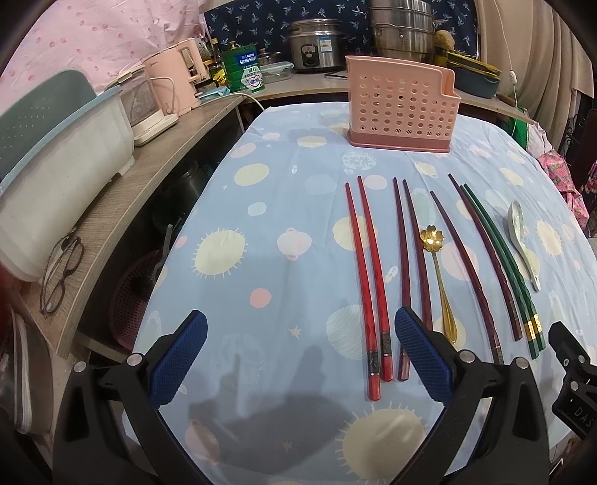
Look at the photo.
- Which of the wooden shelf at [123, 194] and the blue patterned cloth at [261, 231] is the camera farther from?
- the wooden shelf
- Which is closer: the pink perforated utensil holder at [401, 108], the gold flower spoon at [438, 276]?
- the gold flower spoon
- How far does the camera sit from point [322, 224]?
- about 24.5 cm
